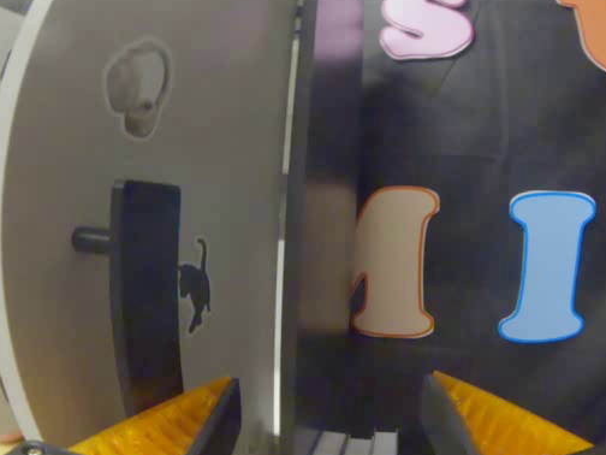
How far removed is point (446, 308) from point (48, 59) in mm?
692

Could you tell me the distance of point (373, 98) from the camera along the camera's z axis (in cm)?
66.2

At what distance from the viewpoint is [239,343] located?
10.93 inches

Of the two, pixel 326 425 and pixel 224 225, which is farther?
pixel 326 425

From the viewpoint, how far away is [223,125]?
0.24 metres

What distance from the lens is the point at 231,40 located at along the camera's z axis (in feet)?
0.76

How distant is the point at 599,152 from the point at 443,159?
302 millimetres

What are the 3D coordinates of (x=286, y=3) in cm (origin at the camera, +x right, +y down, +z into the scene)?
(-1.9, -23.6, 30.2)

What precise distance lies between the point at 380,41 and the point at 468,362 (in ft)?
2.35

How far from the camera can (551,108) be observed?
1.801 feet

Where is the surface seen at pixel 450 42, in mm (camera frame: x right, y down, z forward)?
(265, -385, 594)

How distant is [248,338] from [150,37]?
9.69 inches

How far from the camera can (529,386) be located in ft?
1.96

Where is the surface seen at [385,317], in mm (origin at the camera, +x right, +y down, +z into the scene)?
(151, 189, 685)

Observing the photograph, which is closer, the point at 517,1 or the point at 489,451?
the point at 489,451

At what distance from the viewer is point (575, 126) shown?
1.759ft

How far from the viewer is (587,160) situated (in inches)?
21.05

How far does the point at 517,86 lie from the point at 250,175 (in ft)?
1.85

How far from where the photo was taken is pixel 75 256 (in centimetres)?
13.8

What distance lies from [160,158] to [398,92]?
573mm

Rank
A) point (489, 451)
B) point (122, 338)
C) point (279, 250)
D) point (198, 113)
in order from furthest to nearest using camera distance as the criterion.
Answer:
point (279, 250) > point (198, 113) > point (122, 338) > point (489, 451)

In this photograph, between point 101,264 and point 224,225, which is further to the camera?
point 224,225

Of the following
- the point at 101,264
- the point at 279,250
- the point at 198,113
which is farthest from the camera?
the point at 279,250
